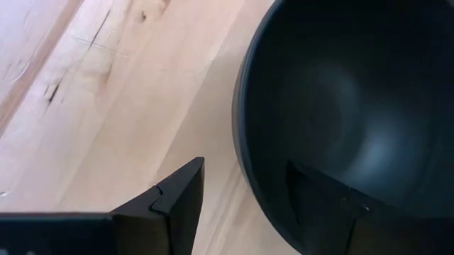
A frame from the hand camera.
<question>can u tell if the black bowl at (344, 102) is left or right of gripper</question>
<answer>right</answer>
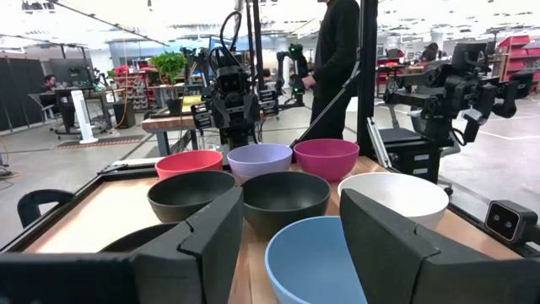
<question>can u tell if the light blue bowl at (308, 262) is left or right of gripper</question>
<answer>right</answer>
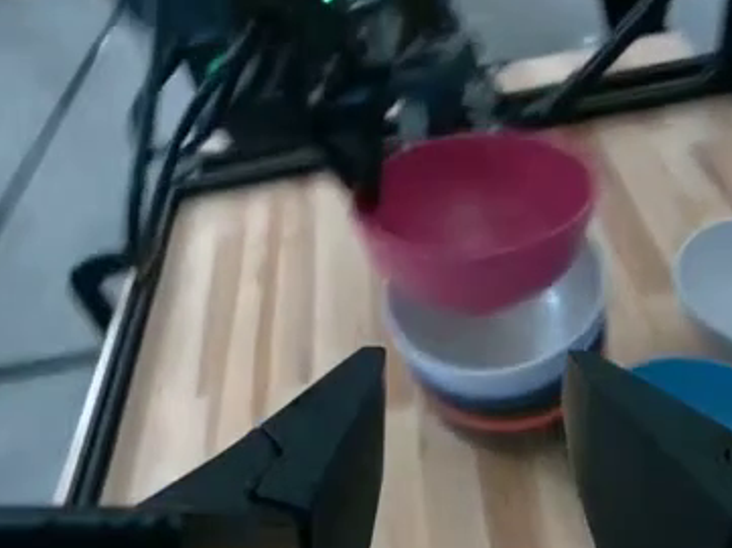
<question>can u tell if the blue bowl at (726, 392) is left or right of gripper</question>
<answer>right</answer>
